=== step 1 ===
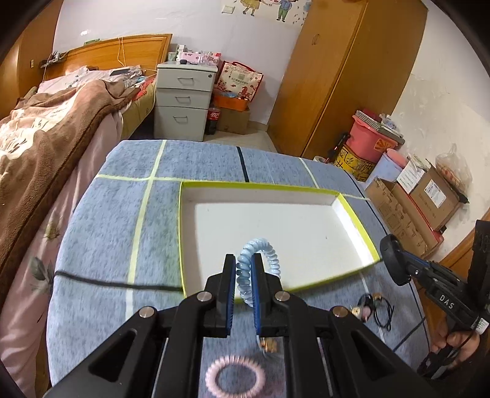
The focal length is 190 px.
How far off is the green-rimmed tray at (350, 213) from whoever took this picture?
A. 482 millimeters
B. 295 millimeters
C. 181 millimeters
B
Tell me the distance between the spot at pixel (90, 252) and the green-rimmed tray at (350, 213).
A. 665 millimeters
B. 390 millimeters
B
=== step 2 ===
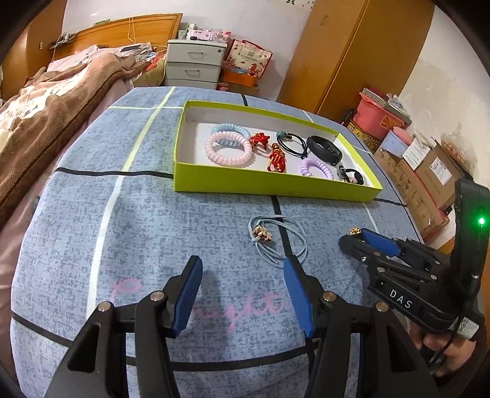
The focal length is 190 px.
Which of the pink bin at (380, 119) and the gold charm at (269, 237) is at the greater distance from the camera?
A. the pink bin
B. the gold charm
A
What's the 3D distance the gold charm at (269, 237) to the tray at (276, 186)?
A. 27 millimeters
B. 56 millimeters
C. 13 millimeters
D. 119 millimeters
B
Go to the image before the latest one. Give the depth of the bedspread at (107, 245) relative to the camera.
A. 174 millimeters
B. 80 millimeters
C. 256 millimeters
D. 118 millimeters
A
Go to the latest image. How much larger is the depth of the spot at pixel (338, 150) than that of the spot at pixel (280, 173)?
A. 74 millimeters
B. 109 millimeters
B
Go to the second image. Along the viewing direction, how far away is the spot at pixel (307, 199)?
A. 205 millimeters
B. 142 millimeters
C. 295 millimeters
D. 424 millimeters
A
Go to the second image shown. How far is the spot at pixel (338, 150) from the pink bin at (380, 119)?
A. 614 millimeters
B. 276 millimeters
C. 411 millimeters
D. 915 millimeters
D
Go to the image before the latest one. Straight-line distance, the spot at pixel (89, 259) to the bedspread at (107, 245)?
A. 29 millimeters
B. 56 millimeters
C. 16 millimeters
A
